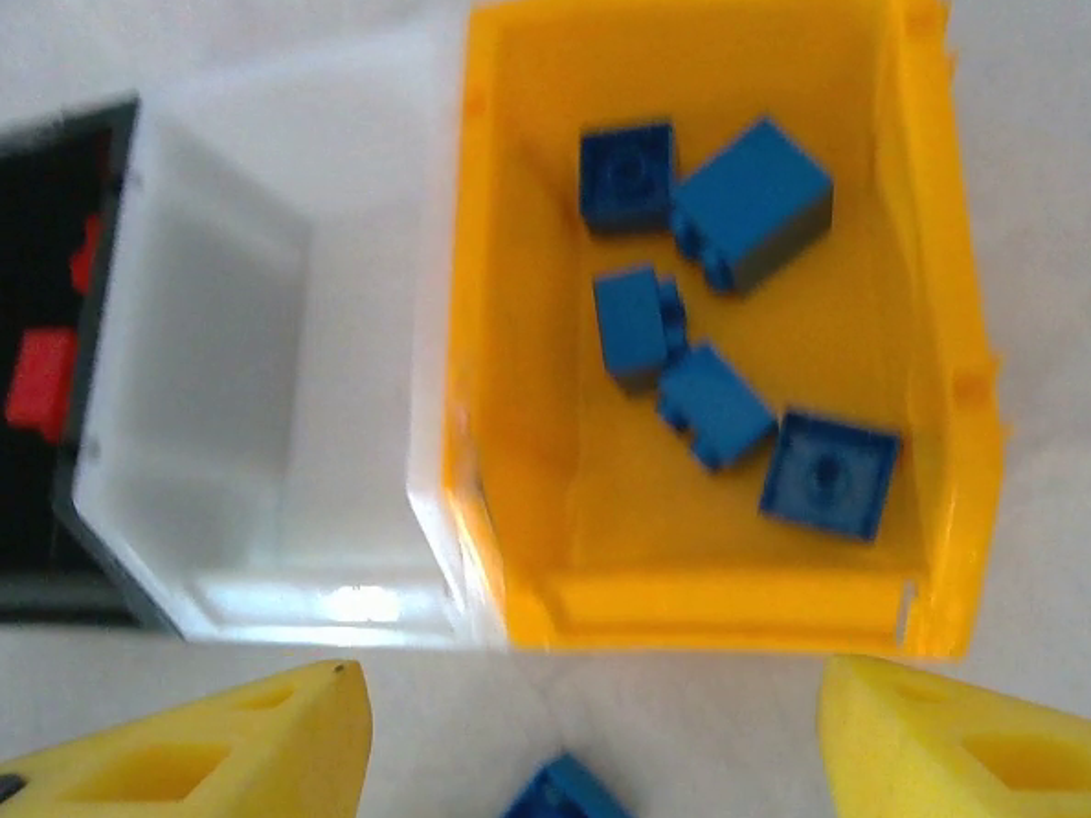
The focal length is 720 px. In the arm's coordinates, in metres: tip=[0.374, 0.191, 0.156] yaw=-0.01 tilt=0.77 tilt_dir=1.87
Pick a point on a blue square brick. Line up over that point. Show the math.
Blue square brick: at (627, 164)
Where the gripper would land: (704, 657)
Offset right in the image: about -0.018 m
Offset up in the image: about 0.158 m
Image right, in the arm's axes = (cos(yaw), sin(yaw)) = (cos(-0.01), sin(-0.01)) = (1.000, -0.010)
Image up, in the arm's axes = (-sin(yaw), cos(yaw)) = (0.010, 1.000)
Move = offset right * image right + offset up * image up = -0.018 * (1.000, -0.010) + 0.158 * (0.010, 1.000) = (-0.016, 0.158) m
Goal = tip + move = (0.374, 0.191) + (-0.016, 0.158) = (0.358, 0.349) m
Length of the move = sqrt((-0.016)^2 + 0.158^2) = 0.159 m
Lined up before moving (within 0.02 m)? 0.159 >= 0.02, so no
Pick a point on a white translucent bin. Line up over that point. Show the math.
White translucent bin: at (287, 214)
Where the gripper would land: (704, 657)
Offset right in the image: about -0.160 m
Offset up in the image: about 0.168 m
Image right, in the arm's axes = (cos(yaw), sin(yaw)) = (cos(-0.01), sin(-0.01)) = (1.000, -0.010)
Image up, in the arm's axes = (-sin(yaw), cos(yaw)) = (0.010, 1.000)
Move = offset right * image right + offset up * image up = -0.160 * (1.000, -0.010) + 0.168 * (0.010, 1.000) = (-0.158, 0.170) m
Goal = tip + move = (0.374, 0.191) + (-0.158, 0.170) = (0.216, 0.361) m
Length of the move = sqrt((-0.158)^2 + 0.170^2) = 0.232 m
Lined up before moving (within 0.02 m)? 0.232 >= 0.02, so no
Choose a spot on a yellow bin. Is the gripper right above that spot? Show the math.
Yellow bin: at (607, 541)
Where the gripper would land: (704, 657)
Offset right in the image: about -0.033 m
Offset up in the image: about 0.035 m
Image right, in the arm's axes = (cos(yaw), sin(yaw)) = (cos(-0.01), sin(-0.01)) = (1.000, -0.010)
Image up, in the arm's axes = (-sin(yaw), cos(yaw)) = (0.010, 1.000)
Move = offset right * image right + offset up * image up = -0.033 * (1.000, -0.010) + 0.035 * (0.010, 1.000) = (-0.033, 0.035) m
Goal = tip + move = (0.374, 0.191) + (-0.033, 0.035) = (0.341, 0.226) m
Length of the move = sqrt((-0.033)^2 + 0.035^2) = 0.048 m
Lined up (within 0.02 m)? 0.048 >= 0.02, so no
